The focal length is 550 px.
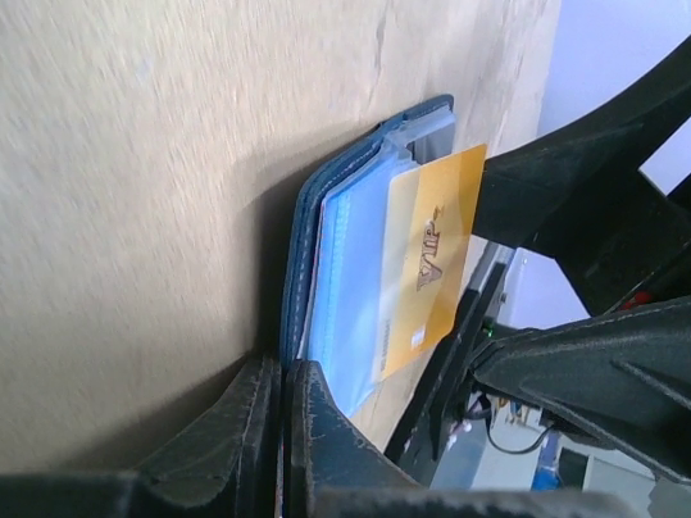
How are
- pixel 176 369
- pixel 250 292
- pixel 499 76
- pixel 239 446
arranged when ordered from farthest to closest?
pixel 499 76 → pixel 250 292 → pixel 176 369 → pixel 239 446

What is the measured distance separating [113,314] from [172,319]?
0.056 feet

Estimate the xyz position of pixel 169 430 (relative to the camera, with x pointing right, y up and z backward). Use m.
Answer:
(-0.039, -0.038, -0.119)

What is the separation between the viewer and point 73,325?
0.287ft

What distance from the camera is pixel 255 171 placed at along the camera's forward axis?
0.127 metres

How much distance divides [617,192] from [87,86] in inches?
8.24

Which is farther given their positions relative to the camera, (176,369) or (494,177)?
(494,177)

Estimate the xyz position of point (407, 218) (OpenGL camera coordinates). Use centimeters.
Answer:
(1.9, 1.3, -17.9)

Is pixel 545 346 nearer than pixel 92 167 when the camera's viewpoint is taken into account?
No

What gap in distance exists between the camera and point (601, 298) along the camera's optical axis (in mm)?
226

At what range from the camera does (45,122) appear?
0.246ft

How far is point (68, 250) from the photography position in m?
0.083

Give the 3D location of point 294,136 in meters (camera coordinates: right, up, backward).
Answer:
(-0.013, 0.031, -0.139)

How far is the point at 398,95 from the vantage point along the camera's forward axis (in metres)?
0.200

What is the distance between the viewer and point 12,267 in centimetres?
7.5

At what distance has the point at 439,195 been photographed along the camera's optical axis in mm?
191

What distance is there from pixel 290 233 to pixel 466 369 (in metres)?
0.347

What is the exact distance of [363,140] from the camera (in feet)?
0.534

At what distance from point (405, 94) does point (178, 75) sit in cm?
12.3

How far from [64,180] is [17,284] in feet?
0.055

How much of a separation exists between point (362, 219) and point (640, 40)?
1.762 feet

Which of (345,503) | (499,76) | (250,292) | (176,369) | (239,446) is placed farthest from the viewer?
(499,76)

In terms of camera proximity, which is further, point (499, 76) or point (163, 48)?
point (499, 76)
